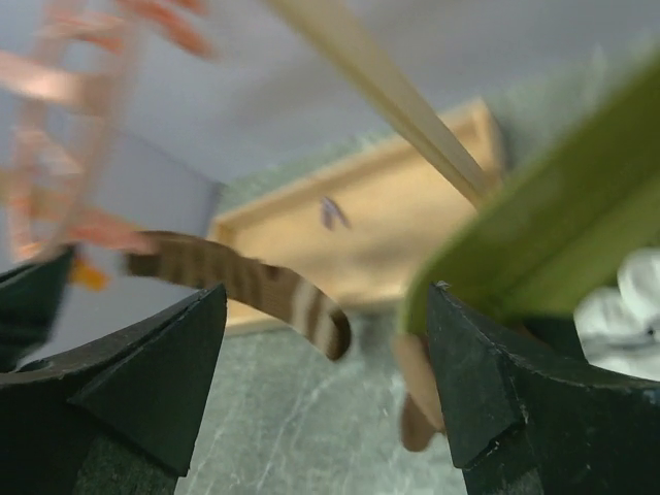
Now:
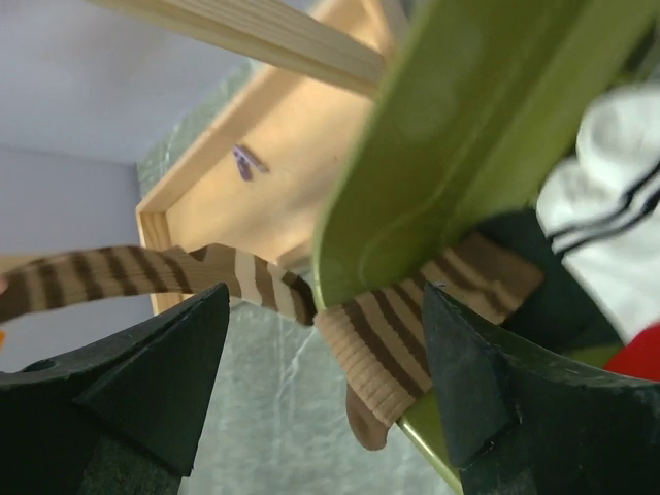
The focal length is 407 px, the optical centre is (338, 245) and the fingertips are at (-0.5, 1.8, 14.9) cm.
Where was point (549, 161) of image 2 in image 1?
[593, 285]
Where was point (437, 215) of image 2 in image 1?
[487, 299]
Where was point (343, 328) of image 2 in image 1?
[417, 352]
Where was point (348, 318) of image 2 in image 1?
[421, 345]
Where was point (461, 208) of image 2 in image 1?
[513, 301]
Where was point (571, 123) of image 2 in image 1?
[616, 262]
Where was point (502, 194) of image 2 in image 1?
[552, 298]
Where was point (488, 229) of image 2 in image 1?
[532, 325]
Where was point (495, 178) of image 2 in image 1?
[548, 284]
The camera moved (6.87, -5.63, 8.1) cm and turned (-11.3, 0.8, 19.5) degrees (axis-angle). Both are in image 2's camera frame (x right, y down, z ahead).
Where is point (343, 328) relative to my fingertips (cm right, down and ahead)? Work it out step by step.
Match in image 1: (417, 352)
Lens distortion: small
Without the rotation = (417, 352) rotated by (11.3, -0.8, -19.5) degrees = (426, 240)
Disparity in y = 240 - 328 = -88 px
Pixels from centre = 240 - 245 = -5 px
Depth = (focal length × move down - pixels from centre × move ahead) / disparity = (407 × (-5.63) - (-5) × 8.1) / (-88) = (-2291.41 - (-40.5)) / (-88) = -2250.91 / (-88) = 25.6 cm
Right of the camera = (x - centre x) × depth / focal length = (343 - 338) × 25.6 / 407 = 0.3 cm
Down from the camera = (y - centre y) × depth / focal length = (328 - 245) × 25.6 / 407 = 5.2 cm
Offset = (right, down, depth) - fingertips = (0.3, 5.2, 25.6) - (-0.5, 1.8, 14.9) = (0.8, 3.4, 10.7) cm
Would closing now pinch that exact spot? no
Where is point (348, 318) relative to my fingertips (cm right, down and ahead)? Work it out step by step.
Match in image 1: (421, 345)
Lens distortion: small
Without the rotation = (421, 345) rotated by (11.3, -0.8, -19.5) degrees = (428, 233)
Disparity in y = 233 - 318 = -85 px
Pixels from centre = 233 - 245 = -12 px
Depth = (focal length × move down - pixels from centre × move ahead) / disparity = (407 × (-5.63) - (-12) × 8.1) / (-85) = (-2291.41 - (-97.2)) / (-85) = -2194.21 / (-85) = 25.8 cm
Right of the camera = (x - centre x) × depth / focal length = (348 - 338) × 25.8 / 407 = 0.6 cm
Down from the camera = (y - centre y) × depth / focal length = (318 - 245) × 25.8 / 407 = 4.6 cm
Offset = (right, down, depth) - fingertips = (0.6, 4.6, 25.8) - (-0.5, 1.8, 14.9) = (1.1, 2.8, 10.9) cm
Would closing now pinch that exact spot? no
